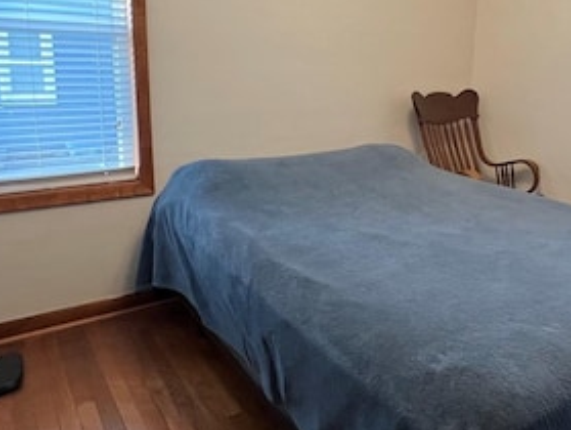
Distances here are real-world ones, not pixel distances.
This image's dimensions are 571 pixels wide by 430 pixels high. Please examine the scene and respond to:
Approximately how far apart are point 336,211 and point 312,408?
0.98m

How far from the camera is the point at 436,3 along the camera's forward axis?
3.20m

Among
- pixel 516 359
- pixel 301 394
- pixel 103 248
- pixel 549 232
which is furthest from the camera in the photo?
pixel 103 248

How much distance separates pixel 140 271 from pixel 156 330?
11.8 inches

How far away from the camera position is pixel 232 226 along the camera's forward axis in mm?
2088

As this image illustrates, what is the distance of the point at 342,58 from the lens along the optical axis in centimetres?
300

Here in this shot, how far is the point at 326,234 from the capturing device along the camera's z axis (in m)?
1.97

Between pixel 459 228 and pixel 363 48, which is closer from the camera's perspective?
pixel 459 228

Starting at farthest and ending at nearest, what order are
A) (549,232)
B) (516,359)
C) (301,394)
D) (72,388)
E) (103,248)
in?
(103,248) > (72,388) > (549,232) > (301,394) > (516,359)

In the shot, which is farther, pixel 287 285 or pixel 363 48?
pixel 363 48

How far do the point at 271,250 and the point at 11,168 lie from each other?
127cm

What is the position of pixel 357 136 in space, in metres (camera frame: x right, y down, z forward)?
(0.45, -0.48, 3.20)

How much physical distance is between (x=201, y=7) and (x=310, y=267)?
1.52 m

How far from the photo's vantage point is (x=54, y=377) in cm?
232

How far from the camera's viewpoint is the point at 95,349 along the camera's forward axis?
2509 millimetres

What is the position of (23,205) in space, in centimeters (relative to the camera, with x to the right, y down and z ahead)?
(-101, -6, 247)

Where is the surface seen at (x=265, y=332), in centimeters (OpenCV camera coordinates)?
(-4, 32, 163)

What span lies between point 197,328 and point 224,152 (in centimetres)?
85

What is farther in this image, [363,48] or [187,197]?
[363,48]

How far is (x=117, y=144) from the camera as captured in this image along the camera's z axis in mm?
2646

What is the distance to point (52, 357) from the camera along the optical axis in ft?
8.05

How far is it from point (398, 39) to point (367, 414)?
2.50 meters

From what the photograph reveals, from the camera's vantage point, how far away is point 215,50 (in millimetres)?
2667
